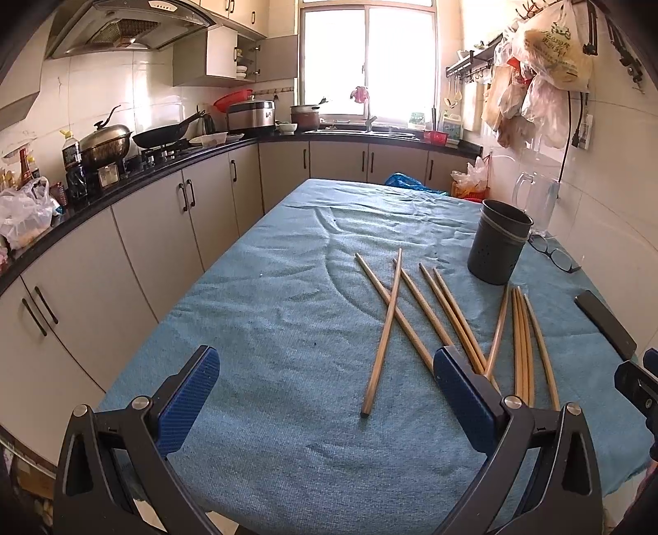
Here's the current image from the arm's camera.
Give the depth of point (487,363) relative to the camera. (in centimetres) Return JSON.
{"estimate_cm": 19.1}
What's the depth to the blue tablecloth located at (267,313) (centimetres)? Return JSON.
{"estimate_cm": 25.3}
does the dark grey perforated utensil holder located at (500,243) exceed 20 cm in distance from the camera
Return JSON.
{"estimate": true}
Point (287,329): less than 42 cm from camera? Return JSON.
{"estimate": true}
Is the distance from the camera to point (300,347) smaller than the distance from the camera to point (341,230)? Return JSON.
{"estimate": true}
